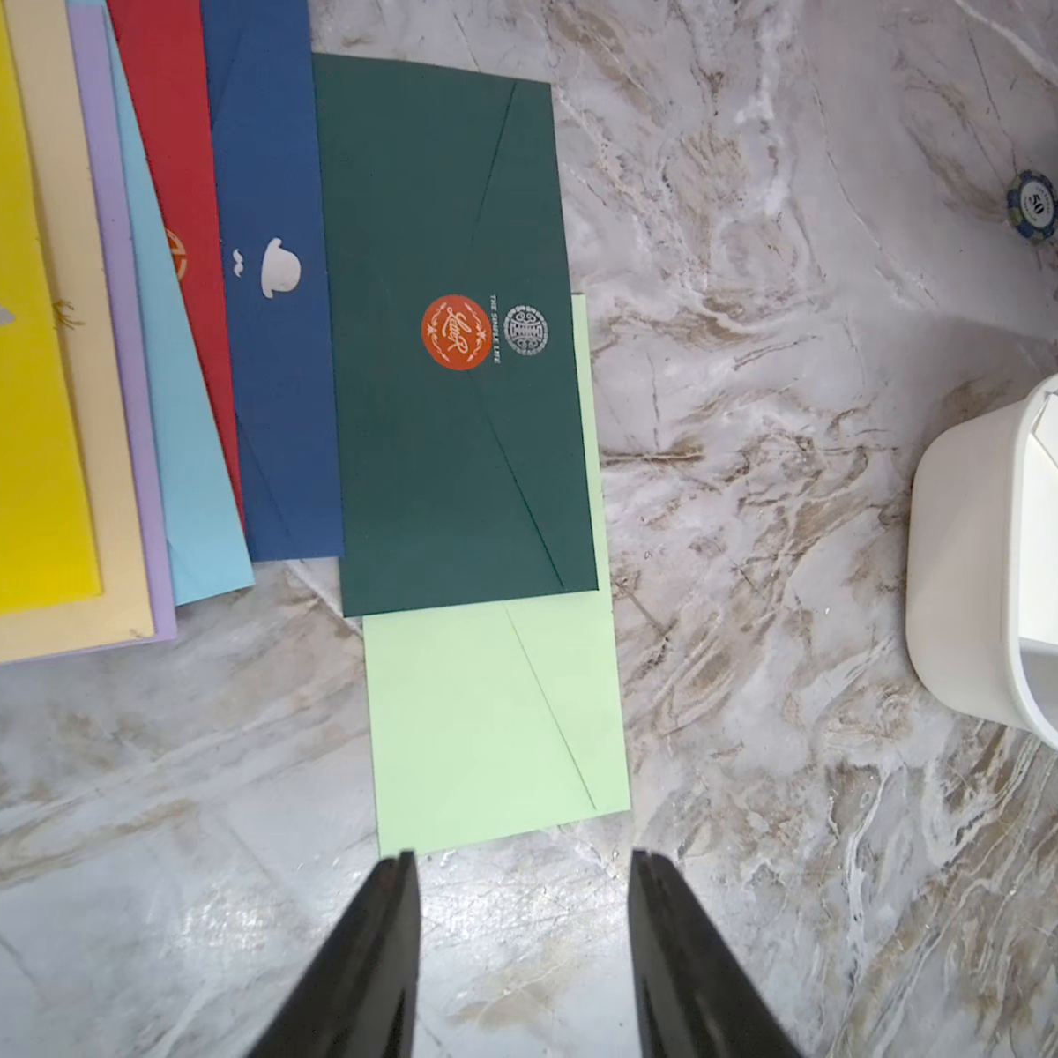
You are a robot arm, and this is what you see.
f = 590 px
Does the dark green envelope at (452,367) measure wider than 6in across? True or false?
false
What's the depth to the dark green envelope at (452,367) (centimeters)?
25cm
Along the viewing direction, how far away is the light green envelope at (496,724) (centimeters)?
25cm
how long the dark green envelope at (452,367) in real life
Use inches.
9in
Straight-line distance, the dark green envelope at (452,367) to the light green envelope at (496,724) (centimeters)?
14cm
